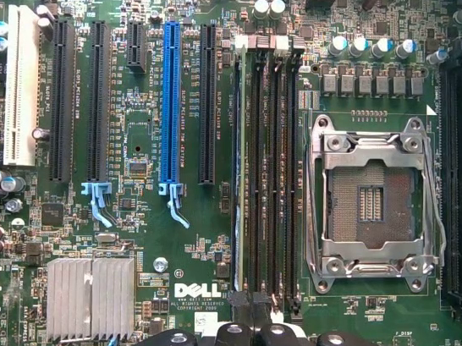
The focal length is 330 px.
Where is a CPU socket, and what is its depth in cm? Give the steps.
Position in the image: (372, 215)
Endpoints: (374, 133), (375, 278)
Apparent size = √((375 - 374)² + (278 - 133)²) = 145 px
Actual size ≈ 8.4 cm
Depth = focal length × actual size / apparent size = 330 × 8.4 / 145 = 19.1 cm
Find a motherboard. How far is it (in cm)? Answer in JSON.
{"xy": [192, 137], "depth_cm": 19.4}
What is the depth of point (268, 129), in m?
0.195
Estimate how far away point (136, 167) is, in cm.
19.1
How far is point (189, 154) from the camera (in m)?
0.194
